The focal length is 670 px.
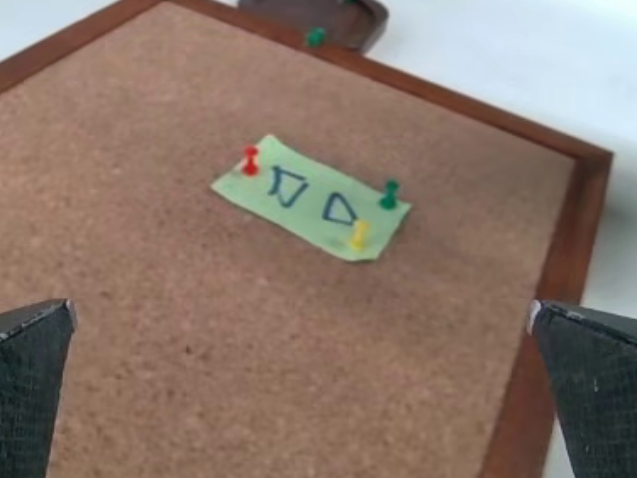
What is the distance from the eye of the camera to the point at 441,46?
456 mm

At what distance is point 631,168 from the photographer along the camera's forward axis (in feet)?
1.26

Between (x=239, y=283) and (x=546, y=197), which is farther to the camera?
(x=546, y=197)

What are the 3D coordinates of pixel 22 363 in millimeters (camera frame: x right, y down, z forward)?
(-37, 16, 80)

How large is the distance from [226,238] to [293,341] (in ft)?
0.18

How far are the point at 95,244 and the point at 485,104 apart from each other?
24.3cm

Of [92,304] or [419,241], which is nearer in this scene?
[92,304]

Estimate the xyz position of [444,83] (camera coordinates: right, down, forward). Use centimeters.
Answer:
(7.4, -9.3, 41.7)

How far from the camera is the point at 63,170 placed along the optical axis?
27.2cm

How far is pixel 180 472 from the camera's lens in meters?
0.19

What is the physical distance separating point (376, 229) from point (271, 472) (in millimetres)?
125

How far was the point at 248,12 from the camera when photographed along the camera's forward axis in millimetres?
417

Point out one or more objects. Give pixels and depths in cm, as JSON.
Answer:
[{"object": "tray", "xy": [315, 11], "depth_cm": 44.9}]

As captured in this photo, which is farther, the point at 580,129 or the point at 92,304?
the point at 580,129

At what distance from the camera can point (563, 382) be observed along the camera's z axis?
0.10 metres

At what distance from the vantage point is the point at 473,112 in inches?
15.08

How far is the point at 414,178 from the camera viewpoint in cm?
32.7

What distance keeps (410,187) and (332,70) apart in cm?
10.7
